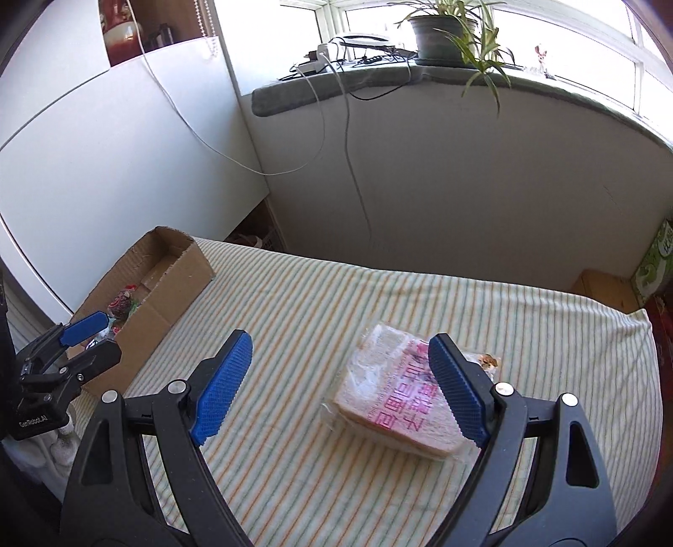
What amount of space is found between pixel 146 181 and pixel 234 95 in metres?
0.33

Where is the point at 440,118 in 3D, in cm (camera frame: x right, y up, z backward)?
(19.5, 28.2, -40.8)

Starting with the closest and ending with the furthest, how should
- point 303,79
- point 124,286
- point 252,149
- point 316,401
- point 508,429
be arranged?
point 508,429
point 316,401
point 124,286
point 303,79
point 252,149

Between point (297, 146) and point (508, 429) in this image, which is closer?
point (508, 429)

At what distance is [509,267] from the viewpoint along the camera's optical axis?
0.56 meters

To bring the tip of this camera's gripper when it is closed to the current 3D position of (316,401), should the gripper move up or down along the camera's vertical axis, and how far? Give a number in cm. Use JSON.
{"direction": "down", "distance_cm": 7.8}

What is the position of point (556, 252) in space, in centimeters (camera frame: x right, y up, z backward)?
(54.2, 3.4, -47.3)

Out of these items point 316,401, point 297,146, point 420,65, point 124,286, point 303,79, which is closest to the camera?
point 316,401

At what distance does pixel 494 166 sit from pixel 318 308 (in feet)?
1.46

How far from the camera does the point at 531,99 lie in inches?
11.79

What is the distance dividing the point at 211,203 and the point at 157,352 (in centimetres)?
41.5

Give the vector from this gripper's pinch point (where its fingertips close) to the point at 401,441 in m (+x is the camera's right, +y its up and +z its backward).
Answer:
(0.042, -0.083, -0.014)

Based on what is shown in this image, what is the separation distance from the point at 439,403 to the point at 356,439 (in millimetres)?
75

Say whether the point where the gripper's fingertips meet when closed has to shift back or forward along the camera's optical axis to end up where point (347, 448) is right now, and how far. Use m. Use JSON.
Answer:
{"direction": "forward", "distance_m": 0.035}

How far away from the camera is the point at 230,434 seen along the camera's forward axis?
181 mm

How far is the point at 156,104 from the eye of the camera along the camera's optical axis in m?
0.35

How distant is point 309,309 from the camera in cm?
26.6

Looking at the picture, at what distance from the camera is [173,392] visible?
0.06m

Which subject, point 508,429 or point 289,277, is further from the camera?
point 289,277

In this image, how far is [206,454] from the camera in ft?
0.54

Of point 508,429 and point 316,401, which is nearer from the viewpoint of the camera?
point 508,429

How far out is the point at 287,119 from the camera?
541 millimetres

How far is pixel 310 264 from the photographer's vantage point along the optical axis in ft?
1.02

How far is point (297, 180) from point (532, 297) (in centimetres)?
61.2

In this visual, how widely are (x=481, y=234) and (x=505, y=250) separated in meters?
0.08

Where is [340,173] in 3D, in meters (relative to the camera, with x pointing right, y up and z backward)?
(0.004, 0.221, -0.595)

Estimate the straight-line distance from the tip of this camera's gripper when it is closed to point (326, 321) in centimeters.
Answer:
12.5
